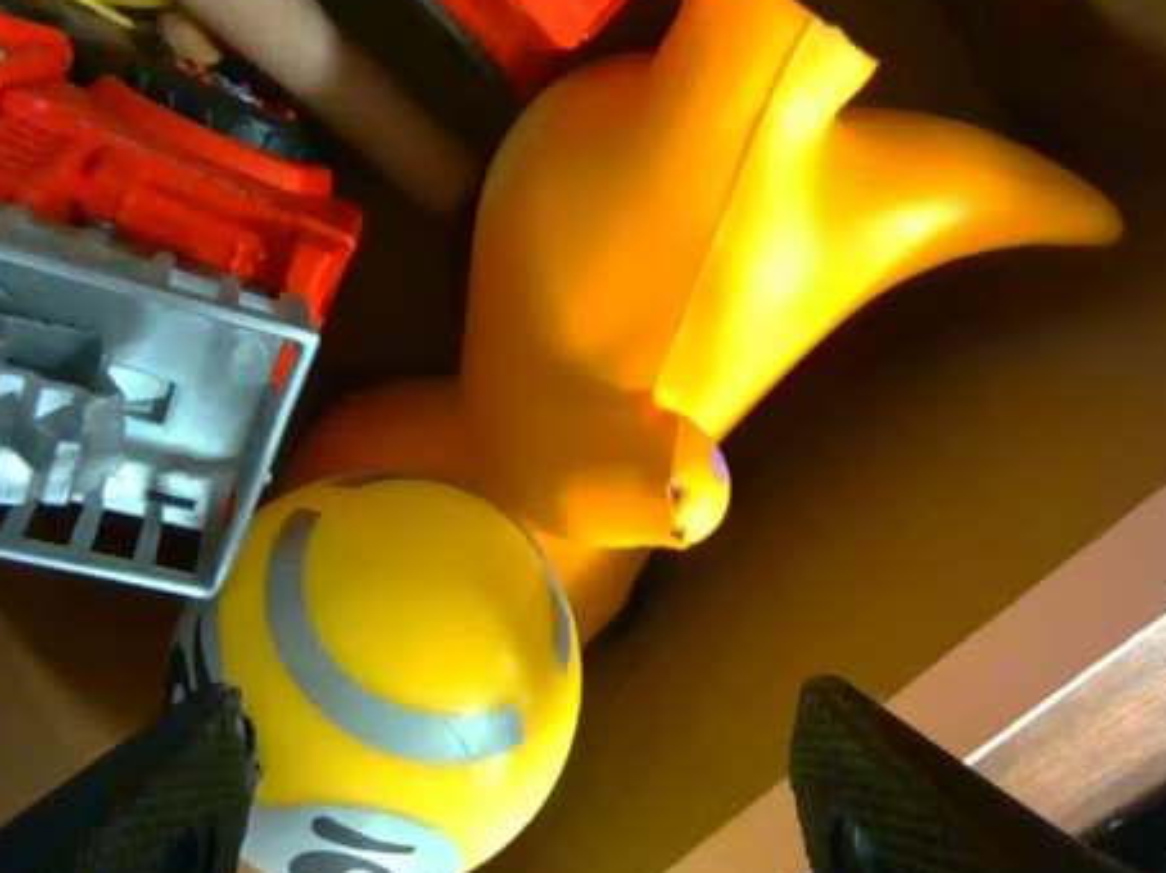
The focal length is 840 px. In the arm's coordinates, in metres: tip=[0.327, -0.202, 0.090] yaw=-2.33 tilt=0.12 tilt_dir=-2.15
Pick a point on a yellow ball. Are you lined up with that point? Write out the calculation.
Yellow ball: pixel (386, 630)
Going straight down, the gripper lands at: (505, 613)
Gap right in the image: about -0.016 m
Gap up in the image: about 0.000 m
Image right, in the arm's axes = (cos(yaw), sin(yaw)) = (cos(-2.33), sin(-2.33)) = (-0.688, -0.725)
Image up, in the arm's axes = (-sin(yaw), cos(yaw)) = (0.725, -0.688)
Move = gap right * image right + gap up * image up = -0.016 * (-0.688, -0.725) + 0.000 * (0.725, -0.688) = (0.011, 0.012) m
New position = tip + move = (0.327, -0.202) + (0.011, 0.012) = (0.338, -0.190) m
Length of the move = sqrt(0.011^2 + 0.012^2) = 0.016 m
Lined up (within 0.02 m)? 0.016 < 0.02, so yes
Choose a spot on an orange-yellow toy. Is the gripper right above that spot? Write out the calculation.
Orange-yellow toy: pixel (712, 206)
Going straight down, the gripper lands at: (505, 613)
Gap right in the image: about 0.030 m
Gap up in the image: about 0.051 m
Image right, in the arm's axes = (cos(yaw), sin(yaw)) = (cos(-2.33), sin(-2.33)) = (-0.688, -0.725)
Image up, in the arm's axes = (-sin(yaw), cos(yaw)) = (0.725, -0.688)
Move = gap right * image right + gap up * image up = 0.030 * (-0.688, -0.725) + 0.051 * (0.725, -0.688) = (0.016, -0.057) m
New position = tip + move = (0.327, -0.202) + (0.016, -0.057) = (0.343, -0.259) m
Length of the move = sqrt(0.016^2 + (-0.057)^2) = 0.059 m
Lined up (within 0.02 m)? 0.059 >= 0.02, so no
